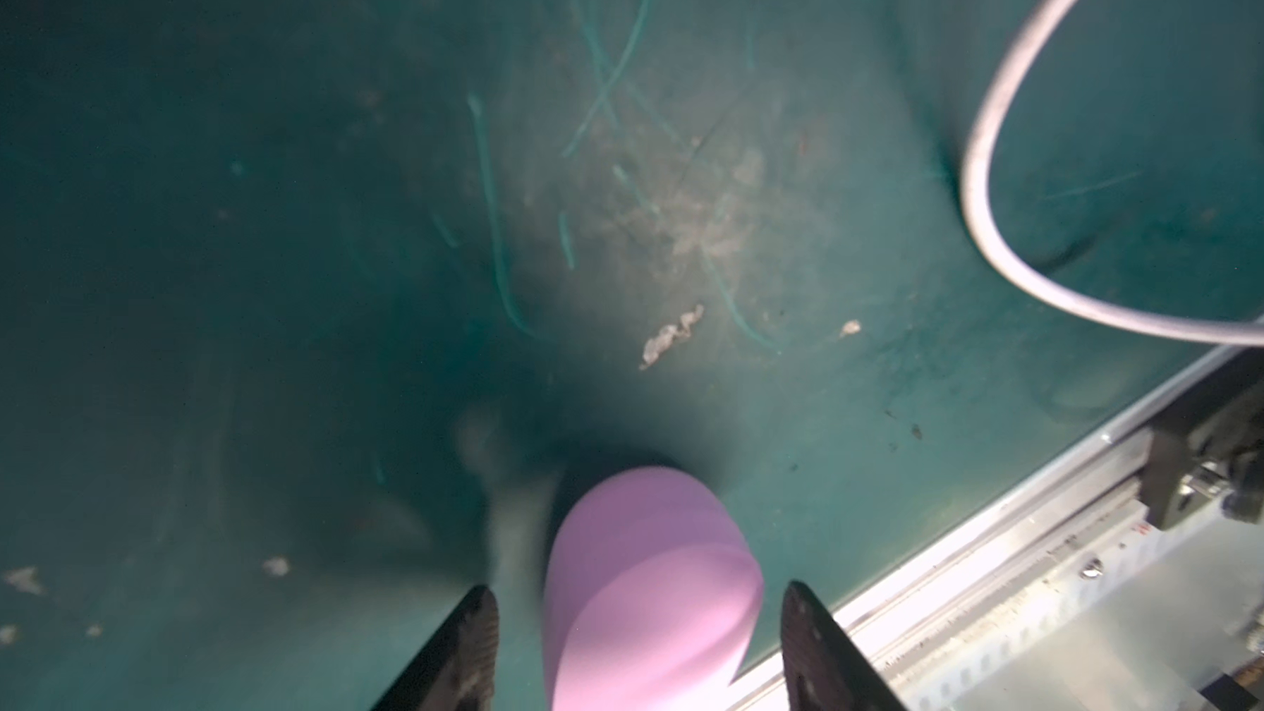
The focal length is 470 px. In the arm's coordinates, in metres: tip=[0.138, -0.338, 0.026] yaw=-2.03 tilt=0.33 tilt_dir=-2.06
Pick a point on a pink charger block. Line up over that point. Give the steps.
Pink charger block: at (654, 585)
Where the gripper would land: (639, 594)
Gap right in the image ≈ 0.000 m
Gap up in the image ≈ 0.013 m
Image right, in the arm's axes = (cos(yaw), sin(yaw)) = (cos(-2.03), sin(-2.03)) = (-0.443, -0.896)
Image up, in the arm's axes = (-sin(yaw), cos(yaw)) = (0.896, -0.443)
Move = gap right × image right + gap up × image up = 0.000 × (-0.443, -0.896) + 0.013 × (0.896, -0.443) = (0.012, -0.006) m
Goal = tip + move = (0.138, -0.338) + (0.012, -0.006) = (0.150, -0.344) m
Distance to move = √(0.012² + (-0.006)²) = 0.013 m
Already lined up (within 0.02 m)? 0.013 < 0.02, so yes
